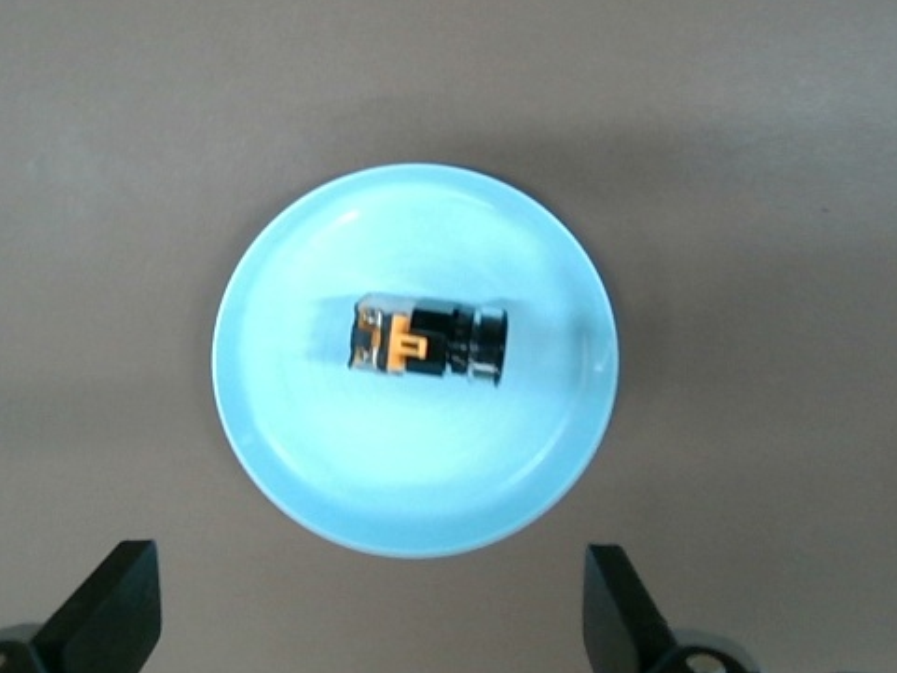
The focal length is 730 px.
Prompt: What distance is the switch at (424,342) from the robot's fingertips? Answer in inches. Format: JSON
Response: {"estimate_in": 5.9}

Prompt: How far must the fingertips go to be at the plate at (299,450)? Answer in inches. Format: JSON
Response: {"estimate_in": 7.5}

